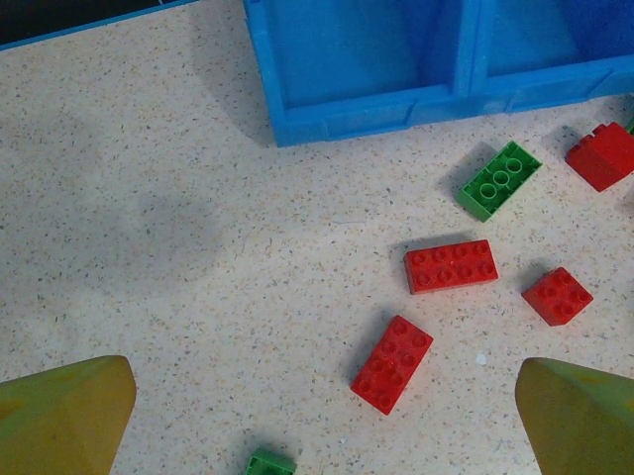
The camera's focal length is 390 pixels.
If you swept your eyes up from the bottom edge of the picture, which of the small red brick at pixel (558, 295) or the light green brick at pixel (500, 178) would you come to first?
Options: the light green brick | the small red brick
the small red brick
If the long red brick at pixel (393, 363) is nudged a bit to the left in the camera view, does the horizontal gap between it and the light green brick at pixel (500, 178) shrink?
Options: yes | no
no
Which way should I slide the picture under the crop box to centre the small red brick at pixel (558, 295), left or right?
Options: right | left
left
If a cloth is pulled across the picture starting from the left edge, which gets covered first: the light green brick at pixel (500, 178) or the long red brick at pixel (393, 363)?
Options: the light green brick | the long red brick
the long red brick
